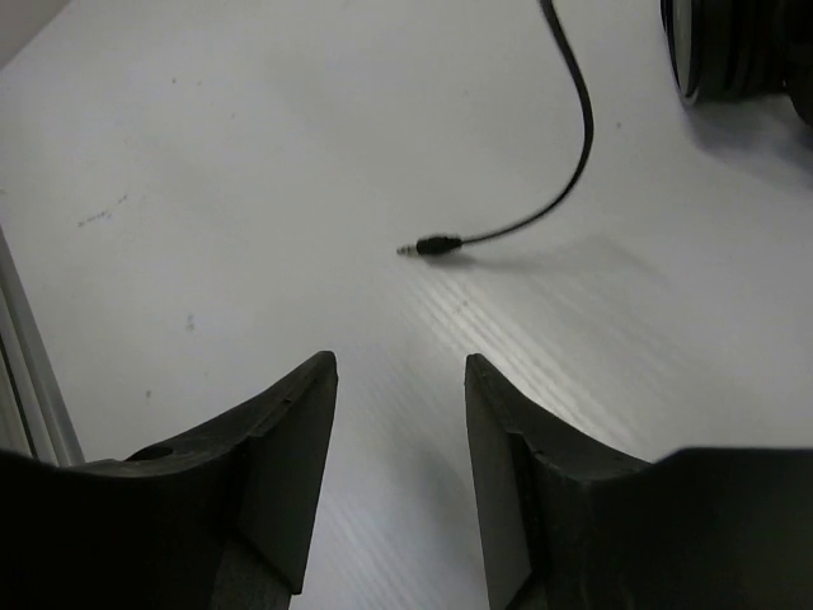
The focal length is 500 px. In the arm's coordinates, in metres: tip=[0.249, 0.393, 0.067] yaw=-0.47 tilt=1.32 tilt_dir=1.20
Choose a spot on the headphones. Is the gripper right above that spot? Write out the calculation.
Headphones: pixel (734, 50)
Going straight down, the gripper lands at: (448, 401)
Offset right in the image ≈ 0.111 m
Offset up in the image ≈ 0.093 m
Image right, in the arm's axes = (cos(yaw), sin(yaw)) = (cos(-0.47), sin(-0.47)) = (0.892, -0.453)
Image up, in the arm's axes = (-sin(yaw), cos(yaw)) = (0.453, 0.892)
Move = offset right · image right + offset up · image up = 0.111 · (0.892, -0.453) + 0.093 · (0.453, 0.892) = (0.141, 0.033) m
Goal = tip + move = (0.249, 0.393) + (0.141, 0.033) = (0.390, 0.426) m
Distance to move = √(0.141² + 0.033²) = 0.145 m
Lined up (within 0.02 m)? 0.145 ≥ 0.02, so no
